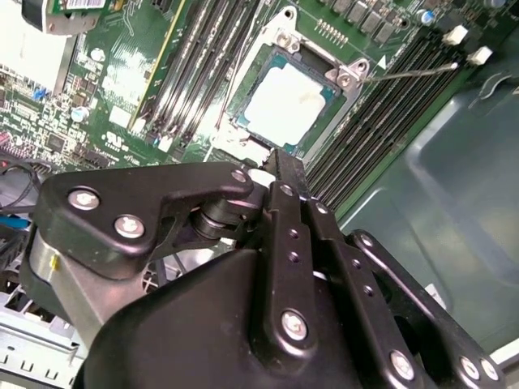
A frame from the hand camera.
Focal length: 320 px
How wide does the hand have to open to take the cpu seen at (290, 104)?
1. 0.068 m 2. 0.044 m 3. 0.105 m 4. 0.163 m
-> 2.
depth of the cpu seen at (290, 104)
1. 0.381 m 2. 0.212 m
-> 2.
